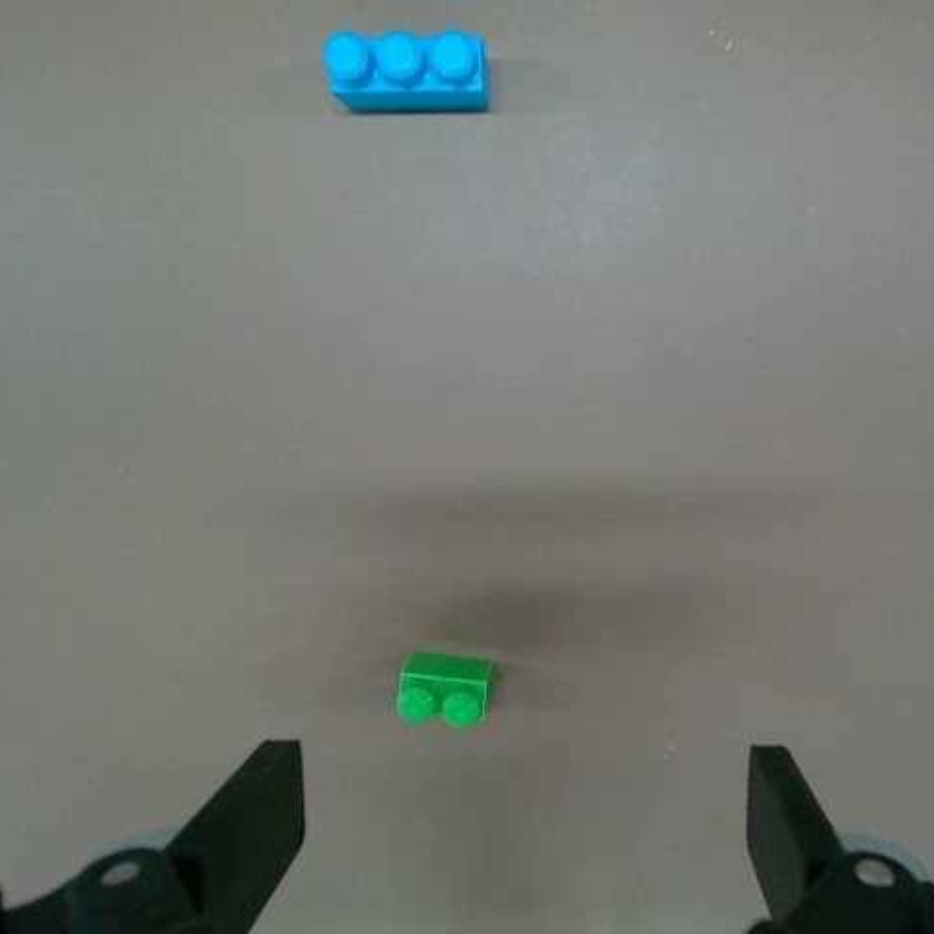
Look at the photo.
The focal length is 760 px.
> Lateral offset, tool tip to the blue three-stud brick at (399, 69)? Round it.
Approximately 10 cm left.
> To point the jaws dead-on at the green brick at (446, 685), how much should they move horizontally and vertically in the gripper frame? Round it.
It's 8 cm left and 12 cm down in the gripper's frame.
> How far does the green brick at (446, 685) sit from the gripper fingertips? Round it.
It measures 39 cm.
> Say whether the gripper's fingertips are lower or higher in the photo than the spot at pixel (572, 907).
In the photo, the gripper's fingertips appear higher than the spot at pixel (572, 907).
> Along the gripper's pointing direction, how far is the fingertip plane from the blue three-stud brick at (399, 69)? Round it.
I'd say 32 cm.
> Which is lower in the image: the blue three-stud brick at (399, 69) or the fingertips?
The fingertips are lower in the image.
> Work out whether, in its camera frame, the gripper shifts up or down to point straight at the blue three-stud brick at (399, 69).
That's a move up.
